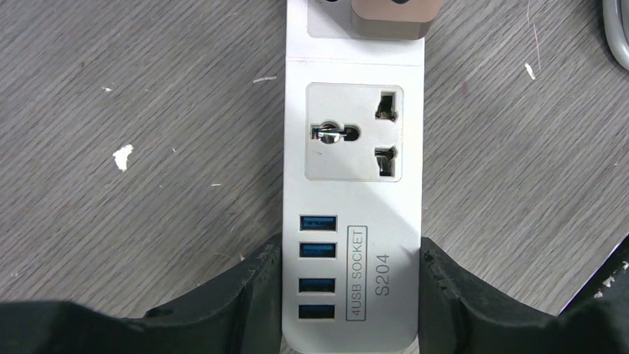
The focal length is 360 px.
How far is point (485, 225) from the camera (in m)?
0.170
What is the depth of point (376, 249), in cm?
12.5
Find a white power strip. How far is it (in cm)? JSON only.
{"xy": [353, 75], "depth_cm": 12.3}
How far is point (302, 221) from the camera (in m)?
0.124
